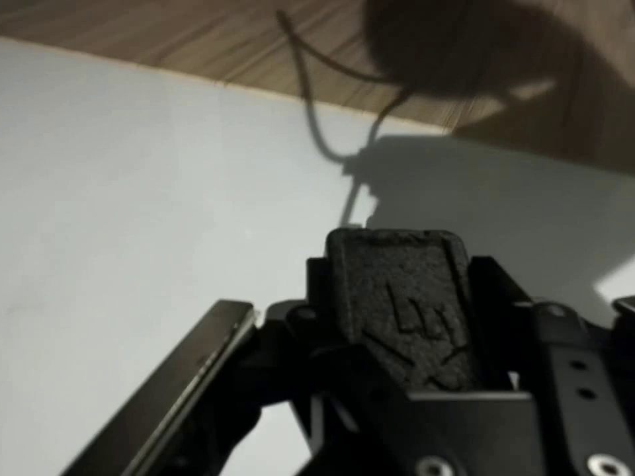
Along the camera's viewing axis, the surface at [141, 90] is 52.7 cm out.
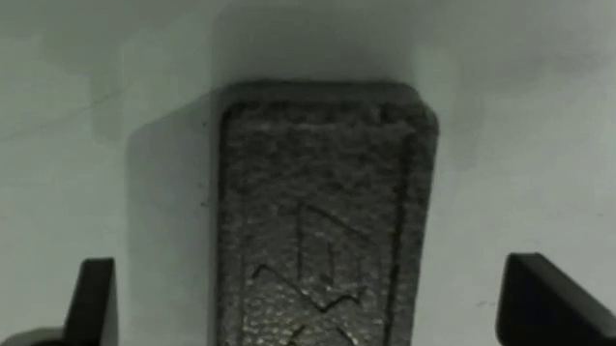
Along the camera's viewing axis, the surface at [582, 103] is 19.8 cm out.
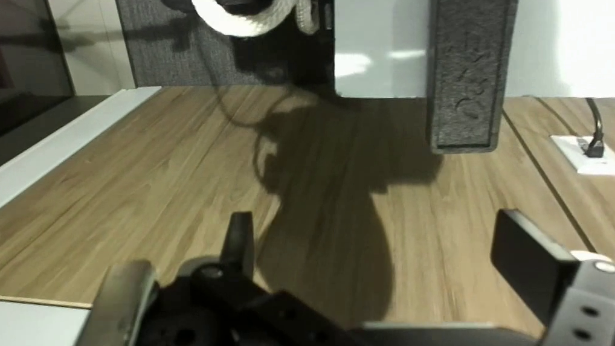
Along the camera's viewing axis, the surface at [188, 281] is 11.2 cm out.
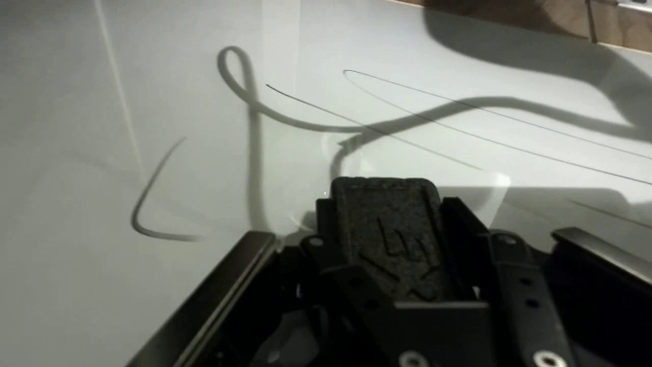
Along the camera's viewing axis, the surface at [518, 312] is 8.5 cm out.
